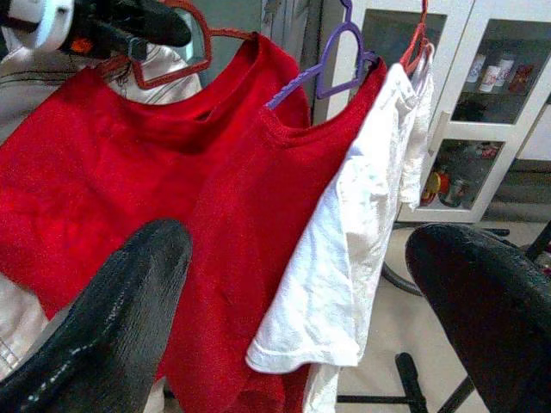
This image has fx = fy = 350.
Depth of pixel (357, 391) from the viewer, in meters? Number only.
0.830
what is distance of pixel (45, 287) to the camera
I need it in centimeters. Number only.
29.8
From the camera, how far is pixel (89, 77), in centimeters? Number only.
30.0
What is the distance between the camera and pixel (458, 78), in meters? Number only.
0.981
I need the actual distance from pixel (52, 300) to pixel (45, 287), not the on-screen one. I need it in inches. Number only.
0.6
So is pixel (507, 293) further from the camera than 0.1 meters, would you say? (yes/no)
no
